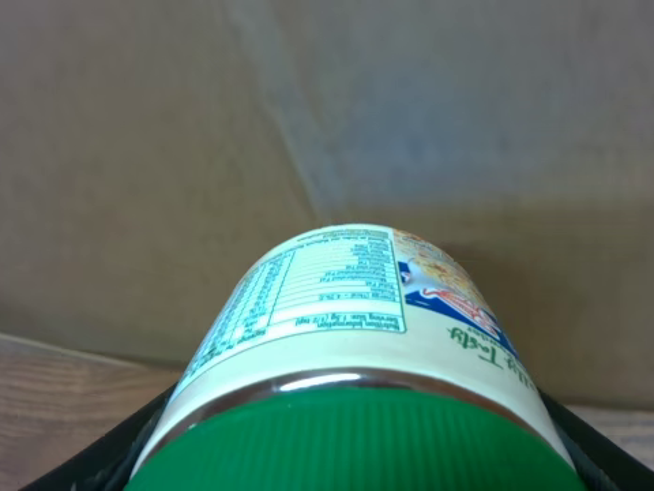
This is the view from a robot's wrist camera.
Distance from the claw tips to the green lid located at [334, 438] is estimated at 4.4 centimetres.
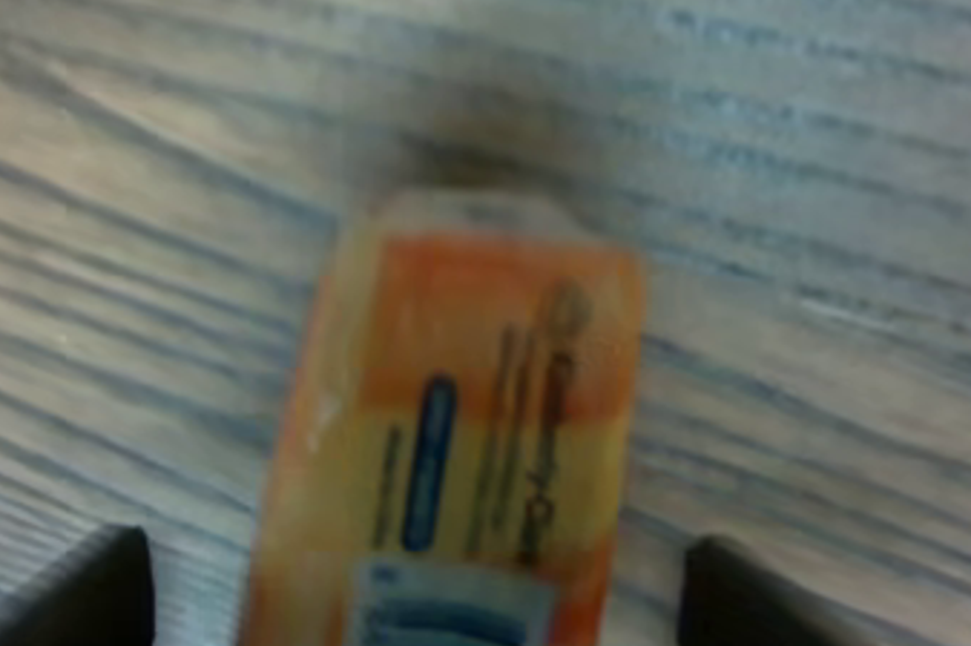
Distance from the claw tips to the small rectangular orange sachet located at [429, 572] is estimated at 2.6 centimetres.
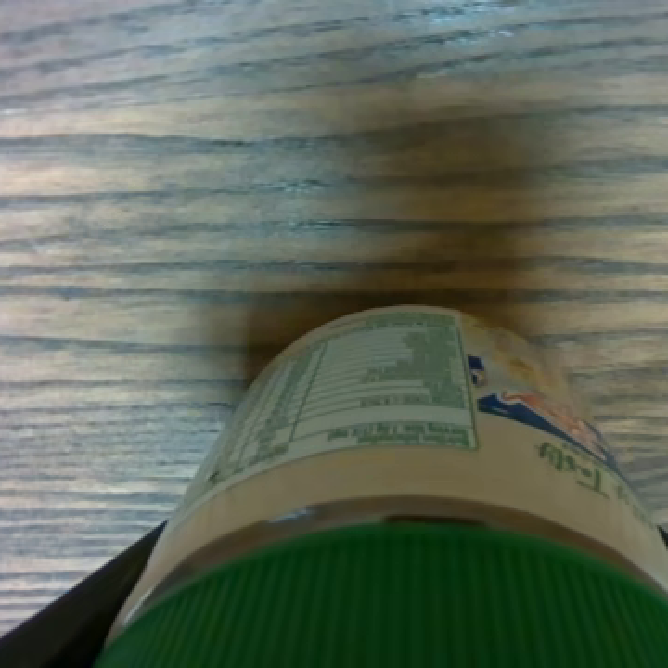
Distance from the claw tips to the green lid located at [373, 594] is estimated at 4.5 centimetres.
